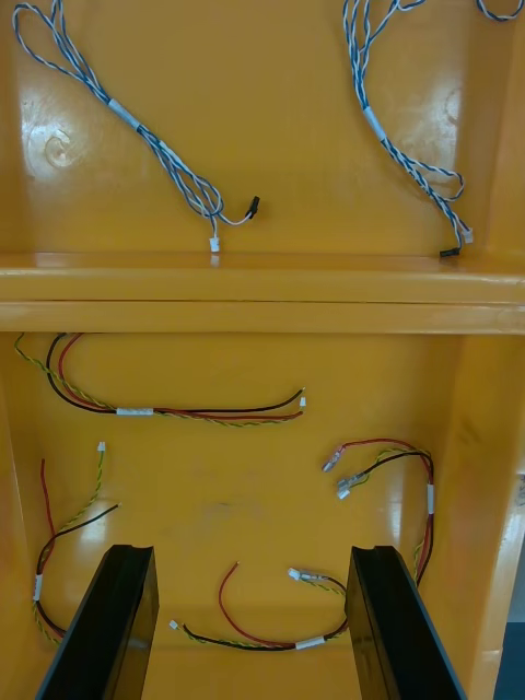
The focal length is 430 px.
I'm wondering how far the spot at x=488, y=228 is from the spot at x=372, y=80.
A. 25.8 cm
B. 16.8 cm
C. 11.0 cm
C. 11.0 cm

Which is the more faraway one, the spot at x=167, y=664 or the spot at x=207, y=127?
A. the spot at x=207, y=127
B. the spot at x=167, y=664
B. the spot at x=167, y=664

Give the depth of the spot at x=372, y=80 relative to the camera.
A. 23.8 cm
B. 65.1 cm
C. 39.3 cm
D. 14.4 cm
A. 23.8 cm

Camera-to-spot at x=488, y=228 range?
A. 25.9 cm
B. 55.0 cm
A. 25.9 cm

Give me the depth of the spot at x=337, y=335.
A. 27.8 cm
B. 15.6 cm
A. 27.8 cm

Find the depth of the spot at x=220, y=139.
A. 11.2 cm
B. 24.4 cm
C. 2.4 cm
D. 5.1 cm
B. 24.4 cm

the depth at the spot at x=302, y=35?
A. 57.7 cm
B. 23.1 cm
C. 36.5 cm
B. 23.1 cm

